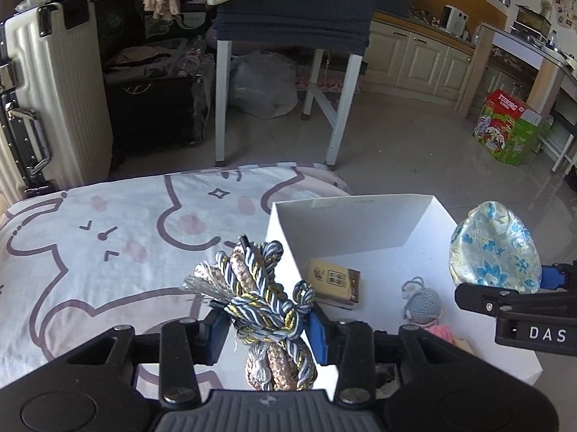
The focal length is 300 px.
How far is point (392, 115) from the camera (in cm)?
132.0
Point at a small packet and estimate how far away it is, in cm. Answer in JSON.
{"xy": [334, 281], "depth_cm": 37.9}
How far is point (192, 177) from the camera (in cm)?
53.1
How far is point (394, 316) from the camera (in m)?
0.385
